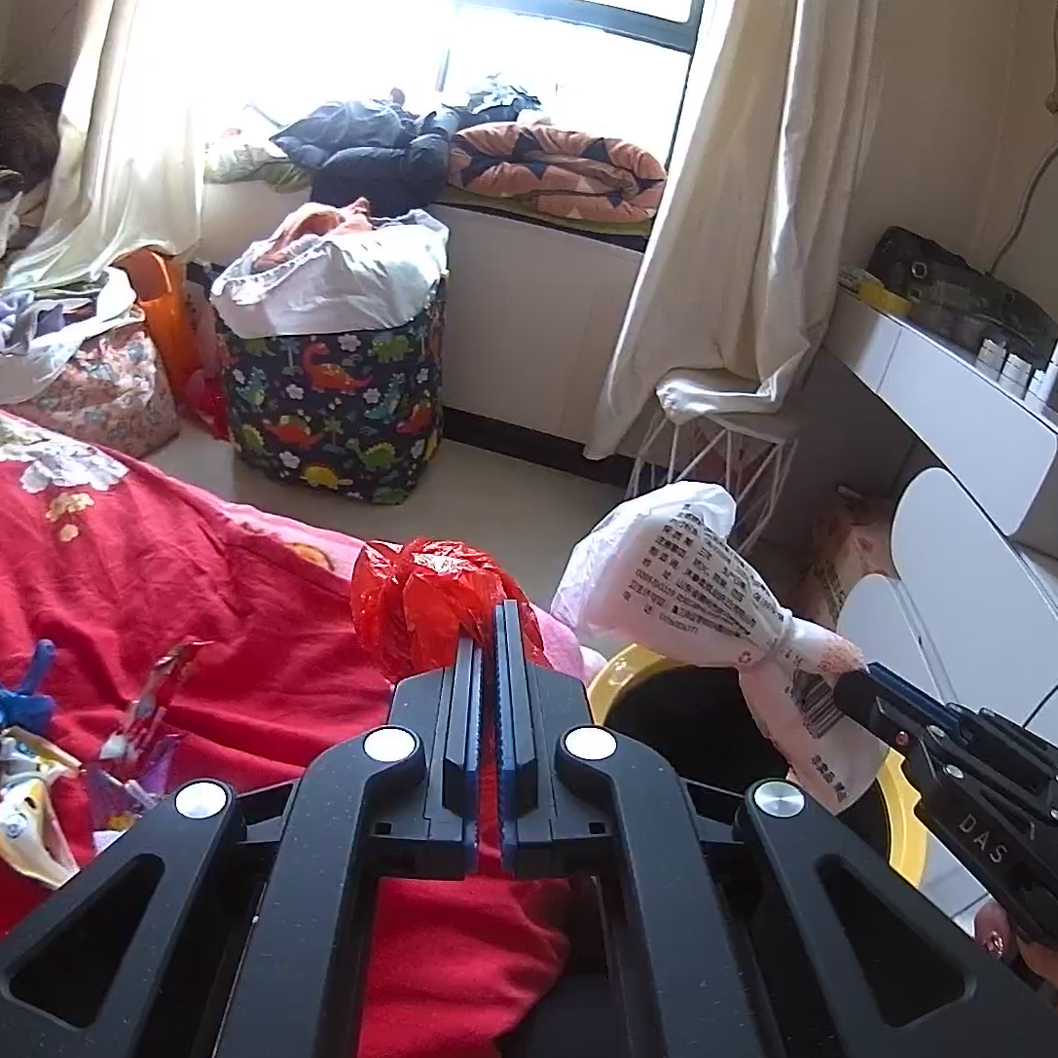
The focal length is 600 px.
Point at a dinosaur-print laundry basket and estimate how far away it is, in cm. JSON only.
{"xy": [344, 413], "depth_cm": 121.4}
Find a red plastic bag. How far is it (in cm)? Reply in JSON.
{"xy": [419, 594], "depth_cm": 11.7}
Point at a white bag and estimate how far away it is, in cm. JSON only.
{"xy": [354, 281], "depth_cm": 108.0}
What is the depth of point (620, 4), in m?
1.55
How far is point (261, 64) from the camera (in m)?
1.63
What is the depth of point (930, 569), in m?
0.65
